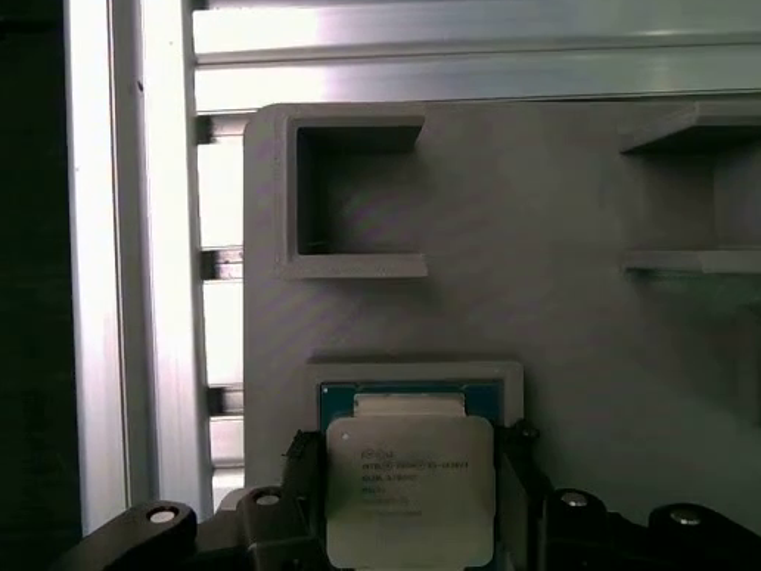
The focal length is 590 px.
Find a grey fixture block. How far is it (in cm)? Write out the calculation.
Pixel: (760, 165)
Edge pixels: (732, 102), (734, 271)
Span in pixels = sqrt((734 - 732)**2 + (271 - 102)**2) = 169 px
Physical span ~ 3.8 cm
Distance from the camera = focal length * physical span / span in pixels = 590 * 3.8 / 169 = 13.3 cm
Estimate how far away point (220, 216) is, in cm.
17.3
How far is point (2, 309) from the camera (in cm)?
98.4
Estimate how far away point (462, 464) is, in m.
0.15
